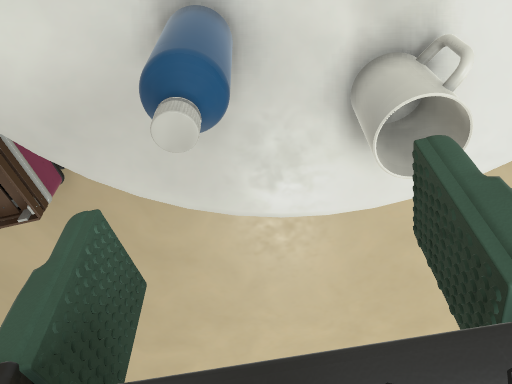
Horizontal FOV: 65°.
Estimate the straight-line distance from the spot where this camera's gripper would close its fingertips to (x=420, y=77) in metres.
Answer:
0.30

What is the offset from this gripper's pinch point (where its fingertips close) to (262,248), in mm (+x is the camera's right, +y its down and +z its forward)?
(24, 216, 1487)

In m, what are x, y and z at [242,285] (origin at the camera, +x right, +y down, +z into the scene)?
(-0.058, 0.405, 1.755)

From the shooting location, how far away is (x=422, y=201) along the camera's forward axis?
117 millimetres

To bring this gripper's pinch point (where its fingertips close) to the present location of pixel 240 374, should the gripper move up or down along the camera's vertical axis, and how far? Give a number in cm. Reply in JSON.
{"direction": "down", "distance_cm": 2.0}

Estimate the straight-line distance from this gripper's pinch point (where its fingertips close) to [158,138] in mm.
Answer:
159

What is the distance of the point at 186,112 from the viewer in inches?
10.28

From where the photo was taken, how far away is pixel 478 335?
60mm

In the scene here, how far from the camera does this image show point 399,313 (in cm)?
191.3

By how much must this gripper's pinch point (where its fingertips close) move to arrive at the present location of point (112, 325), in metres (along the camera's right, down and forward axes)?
(-0.044, 0.030, -0.012)

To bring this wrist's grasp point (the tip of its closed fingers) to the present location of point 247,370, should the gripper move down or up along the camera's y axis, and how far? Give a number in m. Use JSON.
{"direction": "down", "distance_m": 0.019}

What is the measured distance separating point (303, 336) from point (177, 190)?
167.7 centimetres

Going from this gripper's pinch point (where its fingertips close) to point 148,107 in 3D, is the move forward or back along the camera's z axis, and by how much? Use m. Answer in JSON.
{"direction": "forward", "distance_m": 0.174}

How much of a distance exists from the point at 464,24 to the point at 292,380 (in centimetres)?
45.2

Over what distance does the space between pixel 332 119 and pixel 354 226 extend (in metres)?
1.14

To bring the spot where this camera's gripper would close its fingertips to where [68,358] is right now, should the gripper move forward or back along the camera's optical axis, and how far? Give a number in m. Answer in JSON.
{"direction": "back", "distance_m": 0.035}

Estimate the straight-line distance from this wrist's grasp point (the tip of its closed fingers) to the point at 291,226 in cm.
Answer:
143.0

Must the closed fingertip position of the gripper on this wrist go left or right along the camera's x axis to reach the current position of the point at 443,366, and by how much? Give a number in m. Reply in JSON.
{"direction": "right", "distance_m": 0.025}

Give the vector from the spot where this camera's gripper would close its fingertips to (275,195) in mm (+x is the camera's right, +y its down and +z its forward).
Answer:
(24, -5, 410)

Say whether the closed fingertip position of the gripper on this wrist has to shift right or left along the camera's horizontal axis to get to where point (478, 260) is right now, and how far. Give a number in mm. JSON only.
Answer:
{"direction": "right", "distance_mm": 44}
